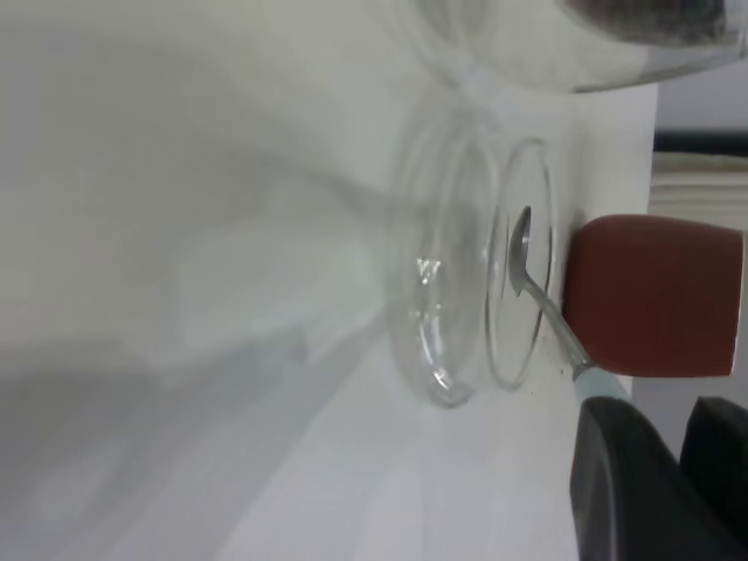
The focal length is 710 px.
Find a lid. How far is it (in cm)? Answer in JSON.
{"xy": [465, 180], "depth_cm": 22.7}
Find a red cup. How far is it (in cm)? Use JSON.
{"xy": [652, 291], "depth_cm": 37.3}
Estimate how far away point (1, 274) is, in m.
0.082
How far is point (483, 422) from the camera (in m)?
0.272
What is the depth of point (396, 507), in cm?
19.8
